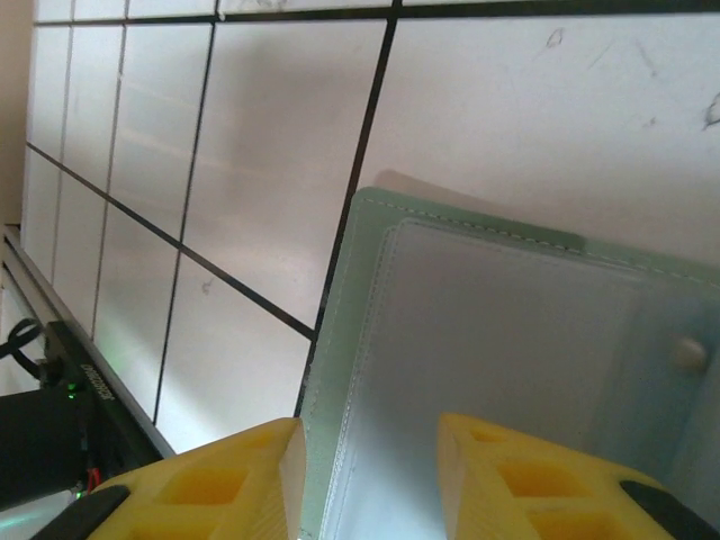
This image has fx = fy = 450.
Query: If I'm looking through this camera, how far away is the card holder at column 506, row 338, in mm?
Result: about 101 millimeters
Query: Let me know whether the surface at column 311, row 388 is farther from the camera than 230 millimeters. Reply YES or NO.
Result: NO
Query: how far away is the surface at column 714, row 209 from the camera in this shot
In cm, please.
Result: about 7.7 centimeters
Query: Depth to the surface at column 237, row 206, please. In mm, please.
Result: about 177 millimeters
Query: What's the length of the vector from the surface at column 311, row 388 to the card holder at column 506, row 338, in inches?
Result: about 2.8 inches
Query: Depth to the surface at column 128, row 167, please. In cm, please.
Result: about 24.9 centimeters
